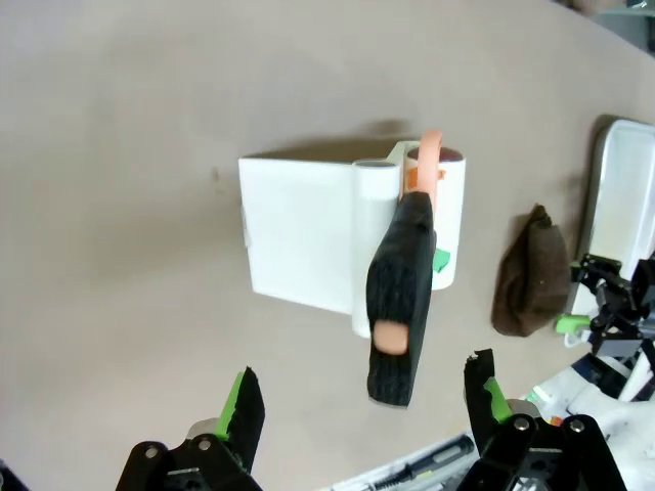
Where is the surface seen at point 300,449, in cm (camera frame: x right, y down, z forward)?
(-3.1, 22.6, 38.2)

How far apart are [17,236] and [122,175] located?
0.094m

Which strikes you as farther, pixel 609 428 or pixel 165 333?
pixel 609 428

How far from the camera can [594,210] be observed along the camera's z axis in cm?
39.6

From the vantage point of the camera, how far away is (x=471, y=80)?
0.283m

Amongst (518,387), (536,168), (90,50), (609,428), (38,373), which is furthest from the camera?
(609,428)

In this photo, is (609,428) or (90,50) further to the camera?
(609,428)

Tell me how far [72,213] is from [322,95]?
0.626ft

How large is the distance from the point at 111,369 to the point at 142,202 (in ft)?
0.481

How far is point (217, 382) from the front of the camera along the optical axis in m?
0.305

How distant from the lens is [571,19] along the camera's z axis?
0.298 m

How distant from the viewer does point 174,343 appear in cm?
27.5

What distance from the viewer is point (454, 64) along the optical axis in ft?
0.890

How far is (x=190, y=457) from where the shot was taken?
85 mm

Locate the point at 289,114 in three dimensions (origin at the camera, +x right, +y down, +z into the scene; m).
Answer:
(-0.026, -0.093, 0.241)

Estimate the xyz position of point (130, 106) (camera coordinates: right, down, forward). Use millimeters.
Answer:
(-124, -91, 200)

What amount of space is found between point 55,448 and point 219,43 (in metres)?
0.395

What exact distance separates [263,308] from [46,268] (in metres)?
0.173

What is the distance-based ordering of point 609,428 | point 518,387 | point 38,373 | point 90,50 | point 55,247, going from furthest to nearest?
point 609,428 > point 518,387 > point 38,373 > point 55,247 > point 90,50

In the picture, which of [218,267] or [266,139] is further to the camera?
[218,267]

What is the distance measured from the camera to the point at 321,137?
0.257m

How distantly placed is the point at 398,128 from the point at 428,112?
3.1 cm

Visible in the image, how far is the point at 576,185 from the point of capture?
1.296ft
